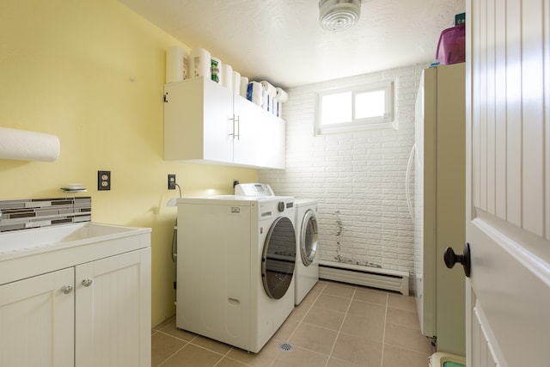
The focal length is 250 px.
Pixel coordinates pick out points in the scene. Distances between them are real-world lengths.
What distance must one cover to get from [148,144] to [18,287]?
1296 millimetres

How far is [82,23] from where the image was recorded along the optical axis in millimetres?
1615

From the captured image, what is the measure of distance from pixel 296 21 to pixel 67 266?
2170mm

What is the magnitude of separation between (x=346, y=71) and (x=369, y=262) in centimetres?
226

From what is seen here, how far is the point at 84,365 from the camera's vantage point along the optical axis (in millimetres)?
1128

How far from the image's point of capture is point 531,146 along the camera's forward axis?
1.11 ft

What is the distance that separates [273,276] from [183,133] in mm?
1351

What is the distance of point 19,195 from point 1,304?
0.70 meters

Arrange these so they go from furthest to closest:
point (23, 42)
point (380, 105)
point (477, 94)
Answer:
point (380, 105) > point (23, 42) > point (477, 94)

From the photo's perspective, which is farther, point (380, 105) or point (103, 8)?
point (380, 105)

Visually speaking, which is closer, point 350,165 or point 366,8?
point 366,8

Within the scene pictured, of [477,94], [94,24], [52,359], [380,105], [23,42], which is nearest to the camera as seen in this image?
[477,94]

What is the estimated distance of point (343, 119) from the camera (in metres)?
3.21

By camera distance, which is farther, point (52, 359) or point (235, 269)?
point (235, 269)

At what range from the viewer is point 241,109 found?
2459 millimetres

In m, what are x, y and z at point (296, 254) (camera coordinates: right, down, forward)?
(0.20, 0.68, 2.38)

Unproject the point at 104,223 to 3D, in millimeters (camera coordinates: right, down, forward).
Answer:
(-1107, 262, 1630)

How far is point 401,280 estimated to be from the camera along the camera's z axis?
274cm

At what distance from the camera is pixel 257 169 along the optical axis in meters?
3.61

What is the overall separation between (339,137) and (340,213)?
0.94 metres

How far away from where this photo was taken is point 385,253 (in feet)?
9.50

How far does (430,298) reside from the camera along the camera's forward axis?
1.59 m

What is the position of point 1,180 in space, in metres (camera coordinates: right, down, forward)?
(-1.39, -0.01, 1.28)
